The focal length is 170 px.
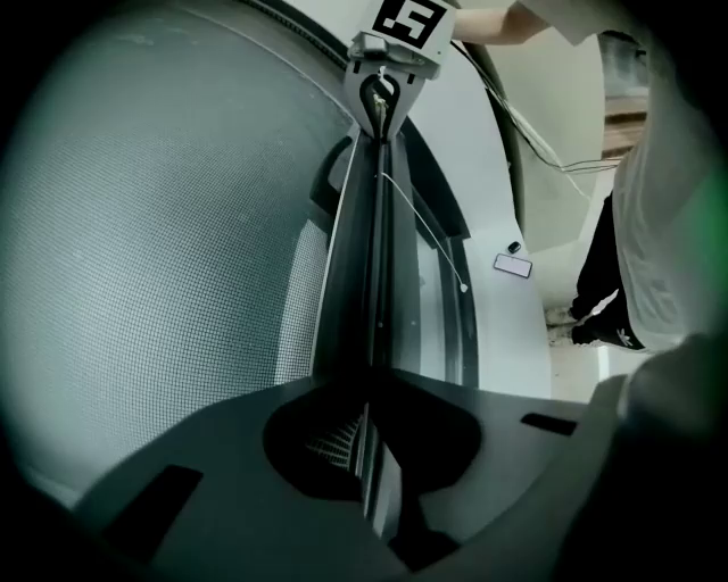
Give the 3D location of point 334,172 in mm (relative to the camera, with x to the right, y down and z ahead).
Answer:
(-38, -146, 188)

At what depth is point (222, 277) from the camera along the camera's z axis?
115 mm

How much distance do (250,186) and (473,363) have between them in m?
0.816

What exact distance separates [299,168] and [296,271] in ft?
0.426

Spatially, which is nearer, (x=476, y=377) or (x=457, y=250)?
(x=476, y=377)

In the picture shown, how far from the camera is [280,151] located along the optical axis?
16.1 centimetres

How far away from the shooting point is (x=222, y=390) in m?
0.110

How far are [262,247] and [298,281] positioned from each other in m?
0.047

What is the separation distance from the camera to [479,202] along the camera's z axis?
0.627m

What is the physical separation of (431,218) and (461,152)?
30.3 cm

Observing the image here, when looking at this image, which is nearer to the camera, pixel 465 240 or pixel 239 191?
pixel 239 191

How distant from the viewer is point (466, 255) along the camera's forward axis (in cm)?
78.5

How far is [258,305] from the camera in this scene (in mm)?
134

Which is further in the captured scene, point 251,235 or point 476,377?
point 476,377

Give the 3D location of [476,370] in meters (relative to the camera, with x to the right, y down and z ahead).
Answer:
(0.440, 0.324, 0.575)

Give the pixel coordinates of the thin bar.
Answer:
(374, 285)

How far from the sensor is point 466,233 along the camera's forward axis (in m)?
0.788

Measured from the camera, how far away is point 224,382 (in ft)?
0.341
